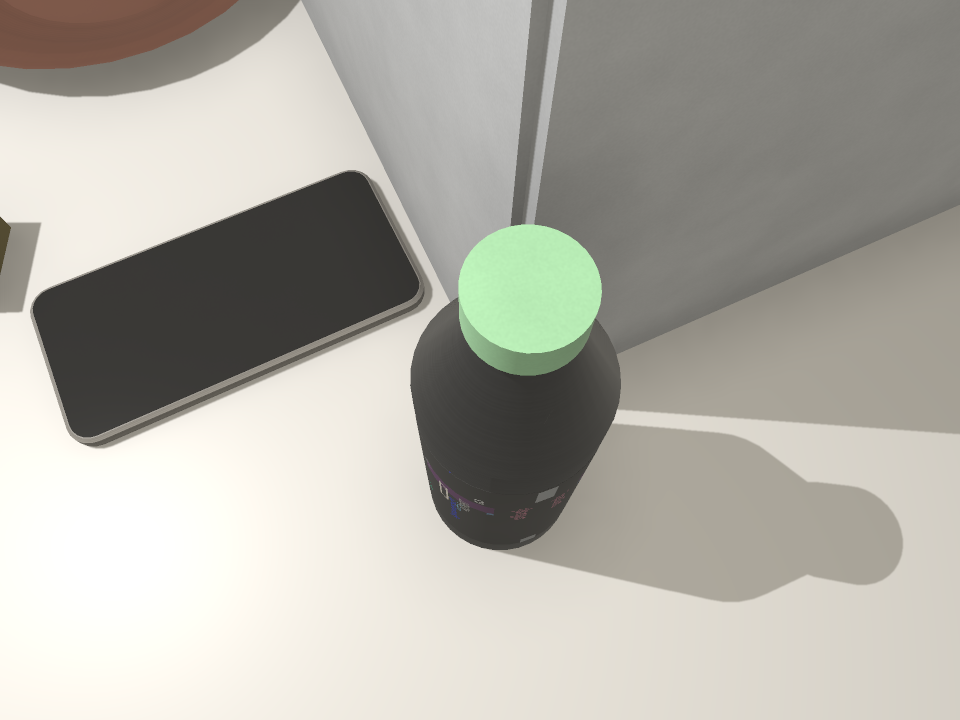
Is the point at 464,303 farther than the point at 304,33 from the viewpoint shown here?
No

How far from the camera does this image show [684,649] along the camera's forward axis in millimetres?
311

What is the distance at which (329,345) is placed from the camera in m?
0.35

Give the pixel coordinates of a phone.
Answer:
(222, 306)

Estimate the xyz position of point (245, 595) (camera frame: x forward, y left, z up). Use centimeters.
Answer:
(31.6, 9.2, -9.2)

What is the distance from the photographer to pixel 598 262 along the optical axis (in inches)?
9.96

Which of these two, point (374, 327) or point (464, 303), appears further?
point (374, 327)

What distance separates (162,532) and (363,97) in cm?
20.6

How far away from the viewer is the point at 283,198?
1.223ft

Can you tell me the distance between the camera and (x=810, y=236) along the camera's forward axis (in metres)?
0.33

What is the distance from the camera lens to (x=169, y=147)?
0.39m

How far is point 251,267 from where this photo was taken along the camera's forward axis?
36.0cm

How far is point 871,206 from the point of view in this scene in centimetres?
32.7

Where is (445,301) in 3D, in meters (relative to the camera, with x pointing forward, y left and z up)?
(0.364, 0.016, 0.026)

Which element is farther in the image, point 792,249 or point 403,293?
point 403,293

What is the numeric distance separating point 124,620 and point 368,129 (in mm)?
239

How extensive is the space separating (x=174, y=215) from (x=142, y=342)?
6.9 cm

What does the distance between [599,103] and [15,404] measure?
29.0 centimetres
